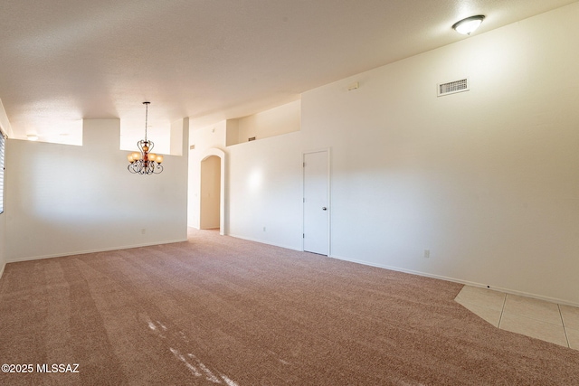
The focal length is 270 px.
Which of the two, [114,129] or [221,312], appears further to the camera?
[114,129]

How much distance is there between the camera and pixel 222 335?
8.11ft

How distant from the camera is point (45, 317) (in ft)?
9.19

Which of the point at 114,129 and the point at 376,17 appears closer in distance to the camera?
the point at 376,17

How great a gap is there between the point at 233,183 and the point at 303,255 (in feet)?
11.3

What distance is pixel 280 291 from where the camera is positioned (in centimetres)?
361

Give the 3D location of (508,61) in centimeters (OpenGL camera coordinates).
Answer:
(291, 174, -355)

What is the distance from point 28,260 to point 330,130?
643 cm

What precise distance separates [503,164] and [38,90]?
7.06 meters

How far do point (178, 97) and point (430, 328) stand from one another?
217 inches

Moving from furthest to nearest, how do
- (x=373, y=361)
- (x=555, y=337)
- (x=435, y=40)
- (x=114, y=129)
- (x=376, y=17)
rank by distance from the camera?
(x=114, y=129) → (x=435, y=40) → (x=376, y=17) → (x=555, y=337) → (x=373, y=361)

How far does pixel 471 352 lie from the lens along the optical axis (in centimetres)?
224

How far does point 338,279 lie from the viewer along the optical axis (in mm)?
4109

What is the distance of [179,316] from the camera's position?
284 centimetres

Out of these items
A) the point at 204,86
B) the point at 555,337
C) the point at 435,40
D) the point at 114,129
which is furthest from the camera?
the point at 114,129

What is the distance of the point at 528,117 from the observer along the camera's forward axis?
11.2 feet

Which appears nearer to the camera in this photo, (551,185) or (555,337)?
(555,337)

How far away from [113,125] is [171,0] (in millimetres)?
4843

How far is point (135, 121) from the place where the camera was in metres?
7.00

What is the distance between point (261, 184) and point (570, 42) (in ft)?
19.3

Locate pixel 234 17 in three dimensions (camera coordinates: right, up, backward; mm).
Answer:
(-597, 1913, -2920)

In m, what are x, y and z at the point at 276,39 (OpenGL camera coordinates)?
(-0.17, 1.97, -3.44)

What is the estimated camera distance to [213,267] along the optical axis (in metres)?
4.77
